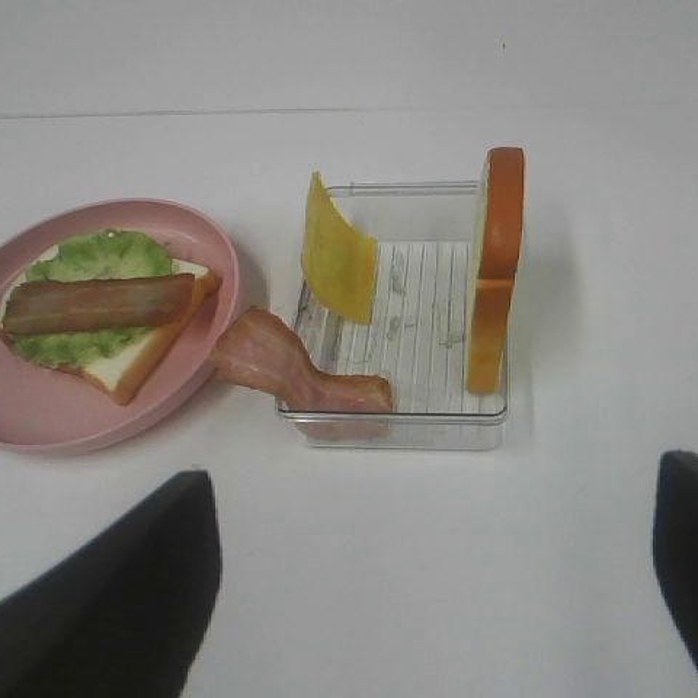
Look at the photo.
Question: Tell me the actual length of the bacon strip at (41, 306).
Answer: 12.5 cm

Question: Please compare the bacon strip at (41, 306) and the bread at (493, 253) and say which is nearer to the camera.
Answer: the bread

